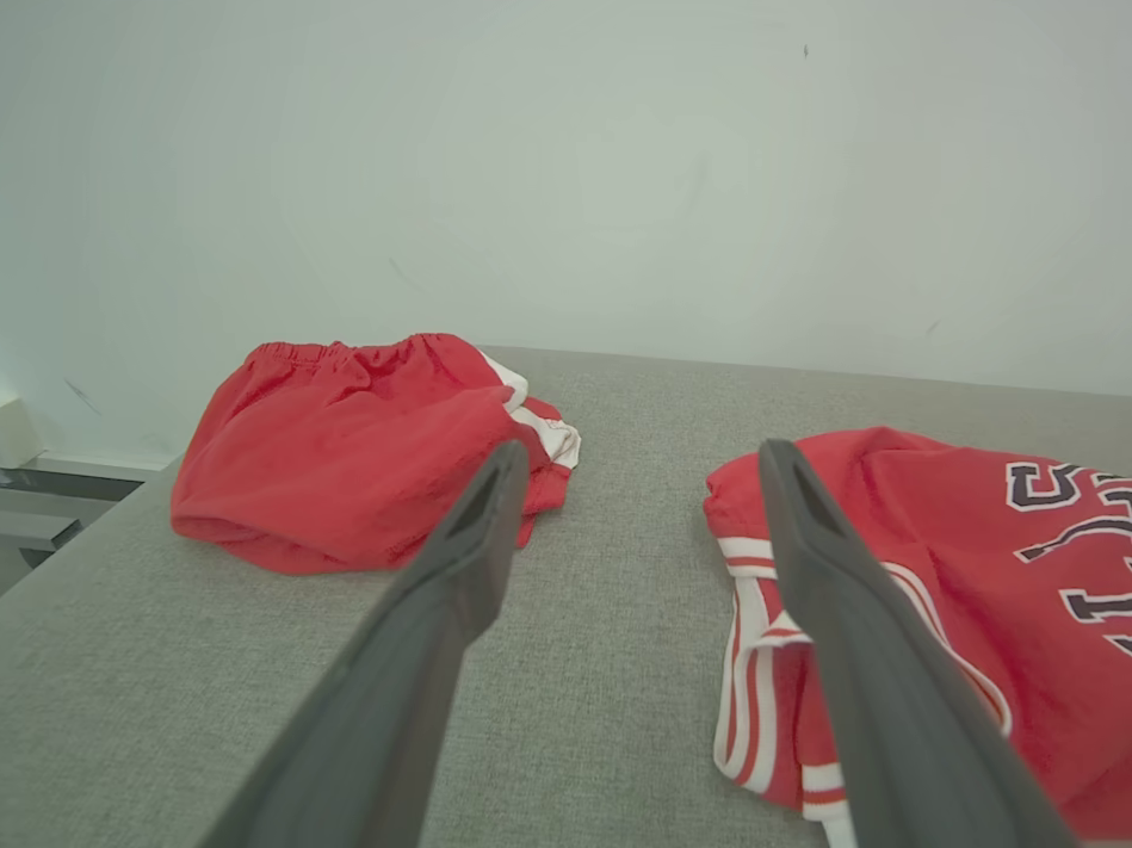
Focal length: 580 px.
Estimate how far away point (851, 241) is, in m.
0.58
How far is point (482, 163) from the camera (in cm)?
56.5
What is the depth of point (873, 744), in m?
0.06
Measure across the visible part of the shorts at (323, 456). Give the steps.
Actual size: about 21.3 cm
Edge pixels: (180, 465), (579, 440)
Apparent size = sqrt((579 - 180)^2 + (465 - 440)^2) = 400 px
